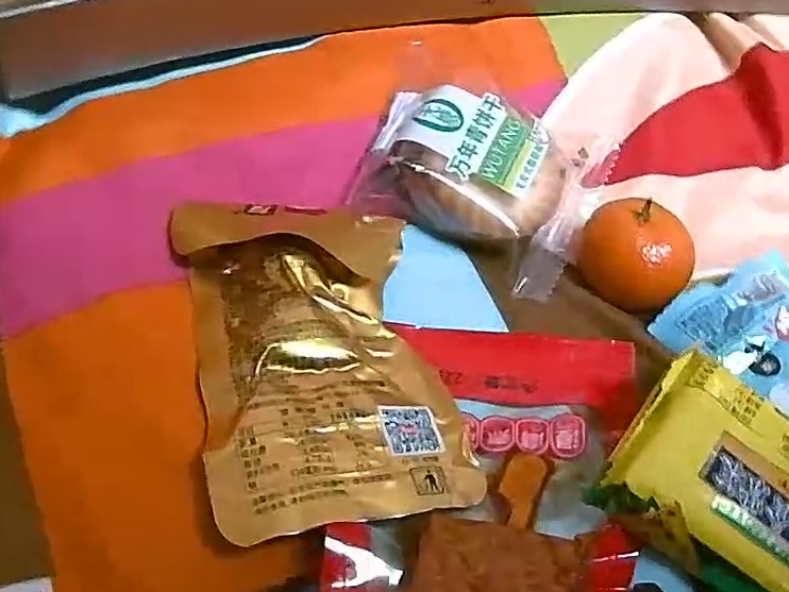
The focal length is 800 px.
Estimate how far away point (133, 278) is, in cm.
19.4
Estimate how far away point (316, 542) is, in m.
0.162
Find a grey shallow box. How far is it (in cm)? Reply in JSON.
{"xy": [102, 32], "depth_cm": 20.2}
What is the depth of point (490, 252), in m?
0.236
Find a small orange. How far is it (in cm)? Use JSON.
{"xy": [634, 253], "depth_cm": 22.6}
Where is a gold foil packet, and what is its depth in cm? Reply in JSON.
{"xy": [333, 421], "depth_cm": 17.6}
